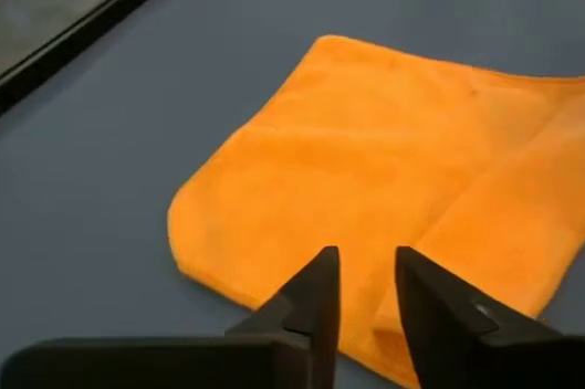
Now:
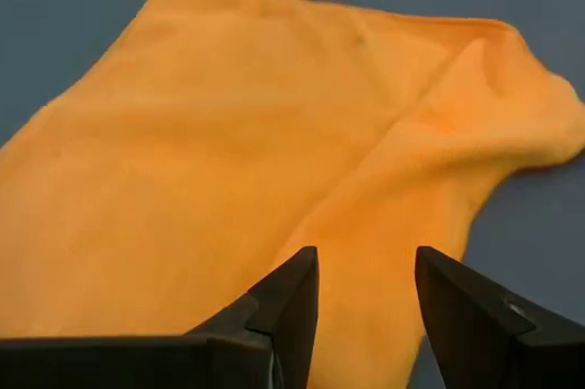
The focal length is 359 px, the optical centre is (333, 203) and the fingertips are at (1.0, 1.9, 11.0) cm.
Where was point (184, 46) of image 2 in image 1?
[333, 95]
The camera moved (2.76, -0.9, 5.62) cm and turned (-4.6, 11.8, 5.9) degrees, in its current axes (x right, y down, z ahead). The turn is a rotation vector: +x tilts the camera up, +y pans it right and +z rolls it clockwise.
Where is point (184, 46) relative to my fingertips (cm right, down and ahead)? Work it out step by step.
Match in image 1: (333, 95)
Lens distortion: small
Without the rotation = (333, 95) rotated by (4.6, -11.8, -5.9) degrees = (244, 64)
Parallax in x = 244 - 184 = 60 px
Pixels from centre = 244 - 333 = -89 px
Depth = (focal length * move right - pixels from centre * move ahead) / parallax = (359 * 2.76 - (-89) * 5.62) / 60 = (990.84 - (-500.18)) / 60 = 1491.02 / 60 = 24.9 cm
Right of the camera = (x - centre x) * depth / focal length = (184 - 333) * 24.9 / 359 = -10.3 cm
Down from the camera = (y - centre y) * depth / focal length = (46 - 203) * 24.9 / 359 = -10.9 cm
Offset = (right, down, depth) - fingertips = (-10.3, -10.9, 24.9) - (1.0, 1.9, 11.0) = (-11.3, -12.8, 13.9) cm
Between the fingers? no
